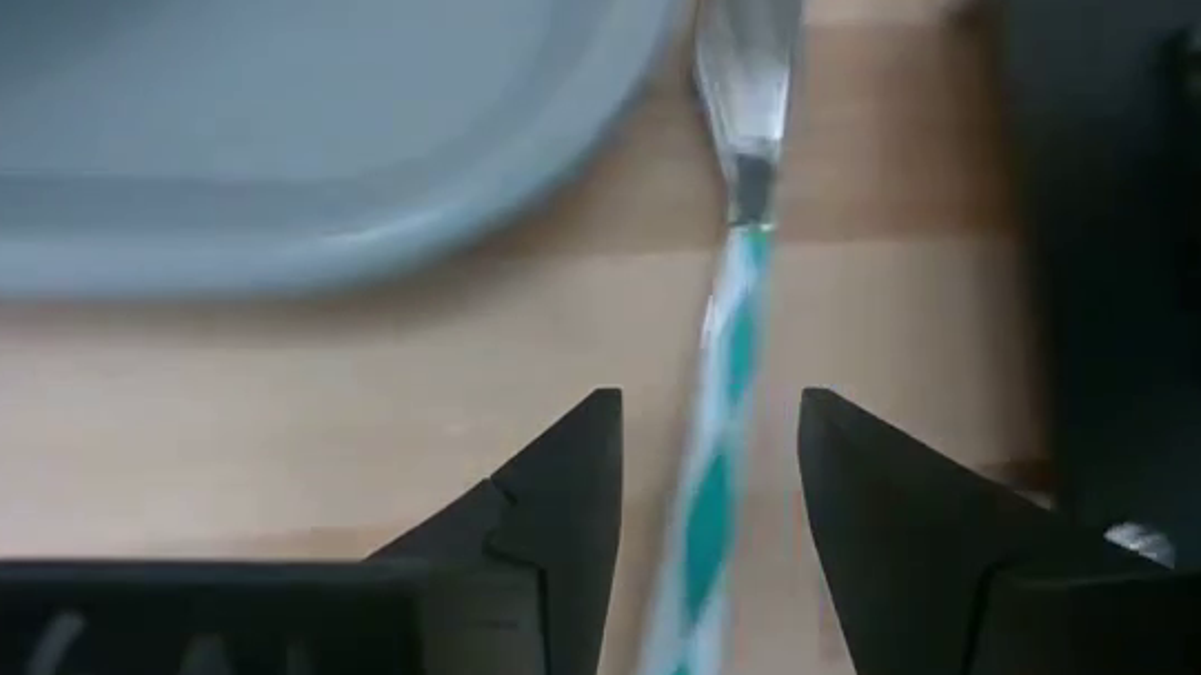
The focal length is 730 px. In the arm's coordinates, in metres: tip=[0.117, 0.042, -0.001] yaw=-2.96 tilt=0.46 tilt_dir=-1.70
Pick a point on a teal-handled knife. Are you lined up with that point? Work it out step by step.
Teal-handled knife: at (753, 1)
Spot straight below the gripper: (688, 402)
Gap right in the picture ≈ 0.012 m
Gap up in the picture ≈ 0.074 m
Picture right, in the arm's axes = (cos(yaw), sin(yaw)) = (cos(-2.96), sin(-2.96)) = (-0.984, -0.181)
Picture up, in the arm's axes = (-sin(yaw), cos(yaw)) = (0.181, -0.984)
Move = gap right * picture right + gap up * picture up = 0.012 * (-0.984, -0.181) + 0.074 * (0.181, -0.984) = (0.002, -0.075) m
New position = tip + move = (0.117, 0.042) + (0.002, -0.075) = (0.119, -0.033) m
Distance to move = sqrt(0.002^2 + (-0.075)^2) = 0.075 m
Lined up (within 0.02 m)? 0.075 >= 0.02, so no
